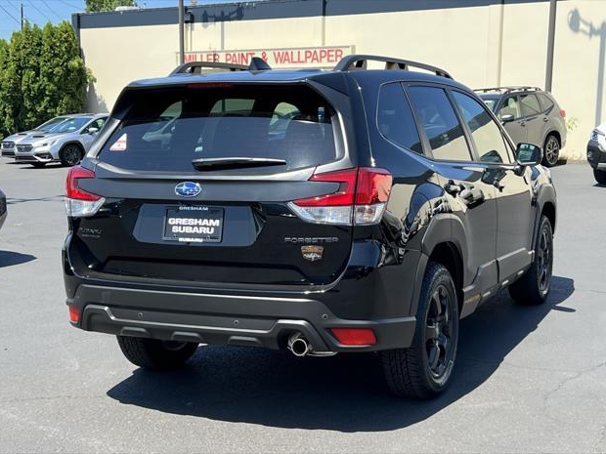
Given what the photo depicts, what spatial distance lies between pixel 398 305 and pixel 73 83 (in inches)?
1118

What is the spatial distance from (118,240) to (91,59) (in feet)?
93.8

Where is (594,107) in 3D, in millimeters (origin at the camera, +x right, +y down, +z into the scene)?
(8052, -3291, 22270)

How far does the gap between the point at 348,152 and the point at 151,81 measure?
126 cm

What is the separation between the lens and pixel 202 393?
4.81 metres

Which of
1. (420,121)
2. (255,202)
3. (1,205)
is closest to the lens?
(255,202)

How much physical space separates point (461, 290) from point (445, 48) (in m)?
20.4

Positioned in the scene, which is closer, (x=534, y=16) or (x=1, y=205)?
(x=1, y=205)

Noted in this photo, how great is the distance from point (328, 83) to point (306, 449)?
6.03 ft

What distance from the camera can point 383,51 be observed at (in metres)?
25.3

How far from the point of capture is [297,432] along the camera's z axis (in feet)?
13.8

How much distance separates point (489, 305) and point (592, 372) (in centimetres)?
186

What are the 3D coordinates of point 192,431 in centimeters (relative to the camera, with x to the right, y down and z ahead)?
(-58, 107, 424)

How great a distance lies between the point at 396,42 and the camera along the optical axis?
82.3 ft

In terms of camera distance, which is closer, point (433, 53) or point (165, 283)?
point (165, 283)

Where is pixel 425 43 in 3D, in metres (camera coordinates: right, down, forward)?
(3.71, -5.56, 24.42)

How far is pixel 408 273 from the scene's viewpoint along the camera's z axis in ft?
13.5

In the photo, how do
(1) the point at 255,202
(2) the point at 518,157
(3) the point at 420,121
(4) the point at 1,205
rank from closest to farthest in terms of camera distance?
1. (1) the point at 255,202
2. (3) the point at 420,121
3. (2) the point at 518,157
4. (4) the point at 1,205

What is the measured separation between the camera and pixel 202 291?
399 cm

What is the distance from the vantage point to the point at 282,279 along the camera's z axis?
3.90 meters

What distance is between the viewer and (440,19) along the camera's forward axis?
24.1 m

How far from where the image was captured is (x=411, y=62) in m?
5.30

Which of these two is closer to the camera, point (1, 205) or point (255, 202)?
point (255, 202)
